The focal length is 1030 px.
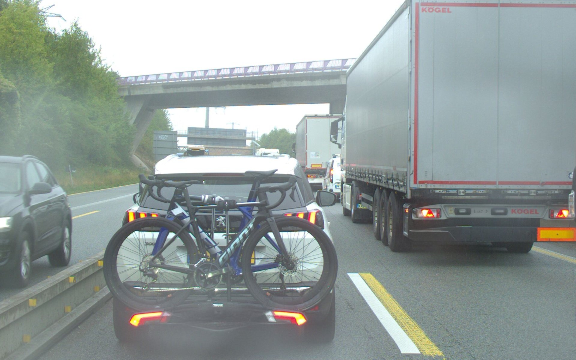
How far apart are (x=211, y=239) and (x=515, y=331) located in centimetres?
353

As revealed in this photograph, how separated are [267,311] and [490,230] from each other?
13.8 m

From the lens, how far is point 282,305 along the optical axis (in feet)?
23.6

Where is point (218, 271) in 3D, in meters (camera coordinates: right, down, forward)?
(-0.47, 0.66, 7.15)

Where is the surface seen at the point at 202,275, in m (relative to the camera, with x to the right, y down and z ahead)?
(-0.58, 0.68, 7.13)

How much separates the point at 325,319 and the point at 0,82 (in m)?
41.9

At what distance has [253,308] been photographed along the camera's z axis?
7136 millimetres

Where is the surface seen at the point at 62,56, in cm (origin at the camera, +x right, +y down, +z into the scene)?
(-1619, -860, 7451)

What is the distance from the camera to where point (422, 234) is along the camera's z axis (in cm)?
1484

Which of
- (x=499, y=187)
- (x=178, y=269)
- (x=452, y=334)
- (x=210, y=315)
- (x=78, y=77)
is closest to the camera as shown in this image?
(x=210, y=315)

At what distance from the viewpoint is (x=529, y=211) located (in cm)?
1475

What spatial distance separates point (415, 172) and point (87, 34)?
61.9 metres

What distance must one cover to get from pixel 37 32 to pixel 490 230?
4777 centimetres

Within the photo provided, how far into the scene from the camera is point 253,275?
23.7ft

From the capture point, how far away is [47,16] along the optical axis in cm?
6345

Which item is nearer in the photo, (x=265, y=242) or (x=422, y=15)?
(x=265, y=242)

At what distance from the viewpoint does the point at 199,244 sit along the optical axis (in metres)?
7.68

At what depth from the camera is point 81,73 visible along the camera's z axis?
7327 cm

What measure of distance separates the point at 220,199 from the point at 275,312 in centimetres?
90

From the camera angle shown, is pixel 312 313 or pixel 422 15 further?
pixel 422 15

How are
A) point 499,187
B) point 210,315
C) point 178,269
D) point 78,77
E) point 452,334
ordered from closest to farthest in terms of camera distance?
point 210,315 < point 178,269 < point 452,334 < point 499,187 < point 78,77

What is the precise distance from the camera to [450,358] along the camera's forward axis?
317 inches

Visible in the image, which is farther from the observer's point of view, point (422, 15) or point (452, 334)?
point (422, 15)
